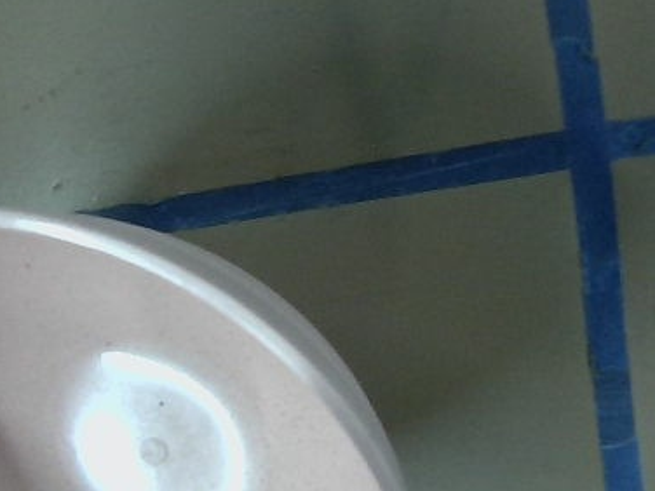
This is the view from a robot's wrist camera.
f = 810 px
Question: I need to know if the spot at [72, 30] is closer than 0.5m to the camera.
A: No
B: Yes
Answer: B

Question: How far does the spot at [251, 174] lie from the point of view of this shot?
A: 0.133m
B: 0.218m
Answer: B

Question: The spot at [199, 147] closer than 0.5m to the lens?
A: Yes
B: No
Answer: A

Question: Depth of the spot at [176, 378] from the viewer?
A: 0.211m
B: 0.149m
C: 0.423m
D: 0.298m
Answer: A

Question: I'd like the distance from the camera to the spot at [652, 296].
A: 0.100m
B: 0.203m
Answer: B

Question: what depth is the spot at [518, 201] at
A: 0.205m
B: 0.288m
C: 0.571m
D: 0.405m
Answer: A

